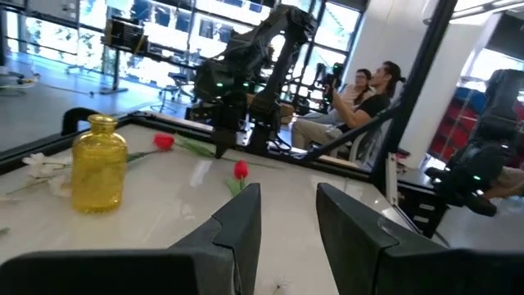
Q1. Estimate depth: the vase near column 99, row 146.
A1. 34 cm.

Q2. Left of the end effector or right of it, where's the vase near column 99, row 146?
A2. Left.

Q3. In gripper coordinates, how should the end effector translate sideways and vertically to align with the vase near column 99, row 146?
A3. 23 cm left and 6 cm down.

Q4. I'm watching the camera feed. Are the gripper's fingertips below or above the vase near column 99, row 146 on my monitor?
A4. Below.

